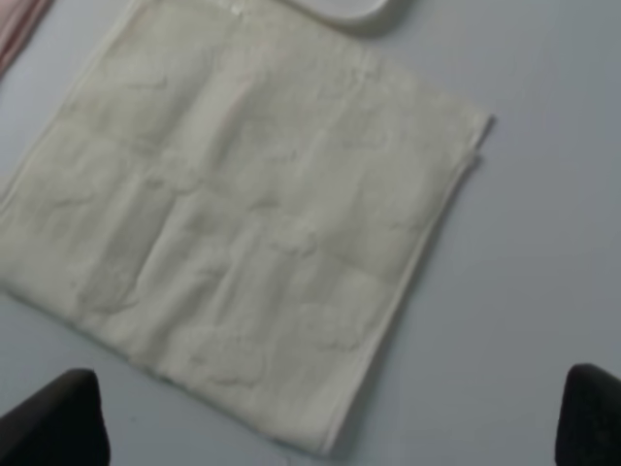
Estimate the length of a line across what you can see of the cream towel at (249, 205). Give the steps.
Actual size ≈ 25.4 cm
Opposite edges: (62, 105), (406, 289)
Size in the image = √((406 − 62)² + (289 − 105)²) = 390 px
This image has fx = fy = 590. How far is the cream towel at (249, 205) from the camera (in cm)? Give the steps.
Depth = focal length × actual size / size in the image = 590 × 25.4 / 390 = 38.4 cm
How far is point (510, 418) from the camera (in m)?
0.377
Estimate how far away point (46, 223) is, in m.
0.376
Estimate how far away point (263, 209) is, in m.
0.387
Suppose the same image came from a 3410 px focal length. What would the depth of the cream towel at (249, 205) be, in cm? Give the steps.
Depth = focal length × actual size / size in the image = 3410 × 25.4 / 390 = 222.1 cm
